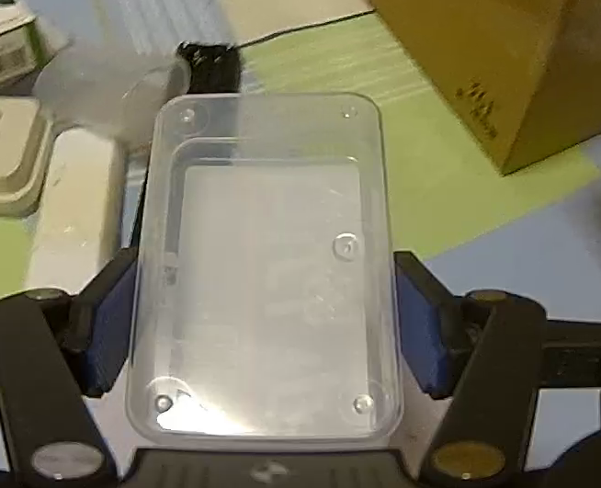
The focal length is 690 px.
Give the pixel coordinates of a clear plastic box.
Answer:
(266, 256)

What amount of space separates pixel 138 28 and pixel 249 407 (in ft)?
1.066

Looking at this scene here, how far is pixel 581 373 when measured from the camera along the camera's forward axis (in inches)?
3.81

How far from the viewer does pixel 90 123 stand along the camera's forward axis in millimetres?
336

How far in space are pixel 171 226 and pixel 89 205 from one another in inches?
7.09

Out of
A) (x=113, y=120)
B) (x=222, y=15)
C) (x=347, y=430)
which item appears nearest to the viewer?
(x=347, y=430)

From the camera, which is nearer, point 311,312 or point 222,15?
point 311,312

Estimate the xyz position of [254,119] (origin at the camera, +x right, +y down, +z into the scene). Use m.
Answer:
(-0.011, -0.029, 0.161)

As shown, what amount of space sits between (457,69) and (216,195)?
0.240 meters

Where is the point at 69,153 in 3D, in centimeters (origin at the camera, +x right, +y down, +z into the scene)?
(-11.6, -4.3, 32.9)

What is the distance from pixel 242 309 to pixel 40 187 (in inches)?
8.74

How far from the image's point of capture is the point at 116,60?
372 mm

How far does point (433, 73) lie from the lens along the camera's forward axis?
379mm

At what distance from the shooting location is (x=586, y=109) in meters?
0.332

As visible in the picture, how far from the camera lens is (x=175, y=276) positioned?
5.58 inches

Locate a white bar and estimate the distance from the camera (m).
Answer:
[76,210], 0.310 m

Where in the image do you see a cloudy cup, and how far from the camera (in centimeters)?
(111,90), 35.1 centimeters

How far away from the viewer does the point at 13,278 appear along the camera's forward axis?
30.5 centimetres

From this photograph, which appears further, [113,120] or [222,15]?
[222,15]

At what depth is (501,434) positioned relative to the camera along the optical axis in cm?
7.1
